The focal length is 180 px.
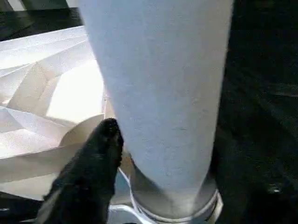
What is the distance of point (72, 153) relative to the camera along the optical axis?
0.611 feet

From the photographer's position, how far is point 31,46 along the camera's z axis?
413mm

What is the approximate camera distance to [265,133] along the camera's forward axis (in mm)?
224
